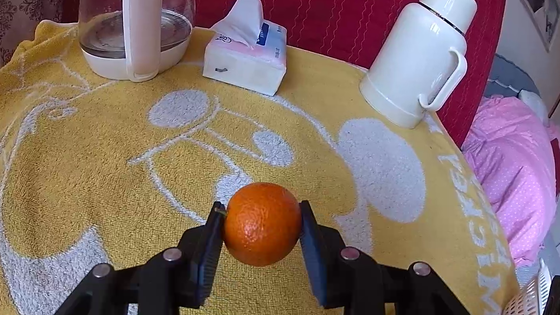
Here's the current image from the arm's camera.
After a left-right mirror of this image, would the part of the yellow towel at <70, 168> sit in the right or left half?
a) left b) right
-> b
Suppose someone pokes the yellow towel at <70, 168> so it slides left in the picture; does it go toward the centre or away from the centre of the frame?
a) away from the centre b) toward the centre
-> a
